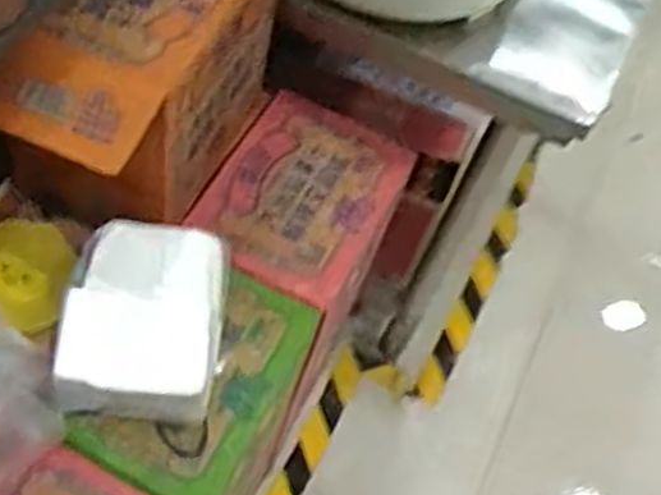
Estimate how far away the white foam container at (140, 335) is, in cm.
92.5
